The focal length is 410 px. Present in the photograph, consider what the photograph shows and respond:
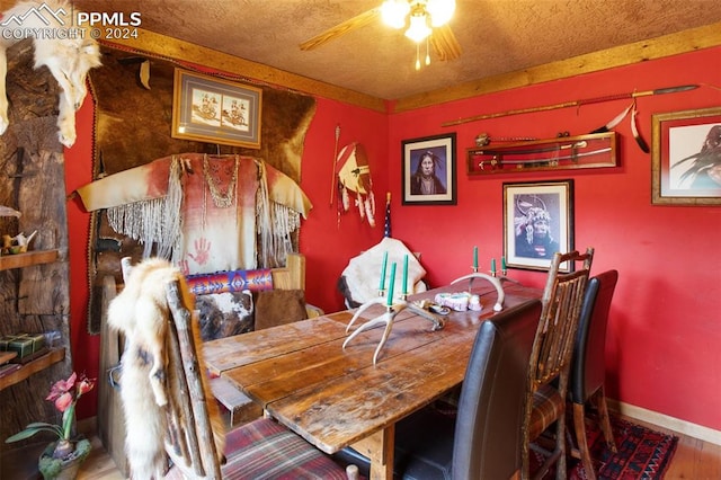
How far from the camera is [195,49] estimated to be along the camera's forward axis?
2547 mm

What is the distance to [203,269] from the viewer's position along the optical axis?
255 centimetres

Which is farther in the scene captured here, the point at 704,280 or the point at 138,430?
the point at 704,280

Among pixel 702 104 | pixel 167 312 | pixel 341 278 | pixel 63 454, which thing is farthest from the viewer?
pixel 341 278

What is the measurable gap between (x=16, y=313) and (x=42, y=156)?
767 mm

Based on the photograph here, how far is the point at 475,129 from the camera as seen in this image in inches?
127

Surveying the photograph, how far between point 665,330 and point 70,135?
3.40 m

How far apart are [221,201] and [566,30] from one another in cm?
228

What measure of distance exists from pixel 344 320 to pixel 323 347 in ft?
1.24

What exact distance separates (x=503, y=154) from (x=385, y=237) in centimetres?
126

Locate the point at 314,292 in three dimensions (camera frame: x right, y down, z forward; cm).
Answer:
(-37, 43, 331)

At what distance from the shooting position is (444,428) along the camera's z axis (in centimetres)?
144

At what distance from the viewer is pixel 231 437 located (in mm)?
1345

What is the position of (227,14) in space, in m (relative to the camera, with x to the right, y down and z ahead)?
(-0.69, -1.17, 2.11)

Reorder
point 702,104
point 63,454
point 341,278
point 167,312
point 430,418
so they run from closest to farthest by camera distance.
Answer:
1. point 167,312
2. point 430,418
3. point 63,454
4. point 702,104
5. point 341,278

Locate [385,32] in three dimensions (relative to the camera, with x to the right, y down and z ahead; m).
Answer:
(0.14, -1.17, 2.30)

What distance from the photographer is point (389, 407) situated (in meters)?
1.09

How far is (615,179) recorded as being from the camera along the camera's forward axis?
258cm

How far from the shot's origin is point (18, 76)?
1895mm

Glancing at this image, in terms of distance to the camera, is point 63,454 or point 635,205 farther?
point 635,205

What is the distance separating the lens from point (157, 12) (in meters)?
2.12

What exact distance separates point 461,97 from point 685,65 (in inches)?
56.0

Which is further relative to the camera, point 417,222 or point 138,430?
point 417,222
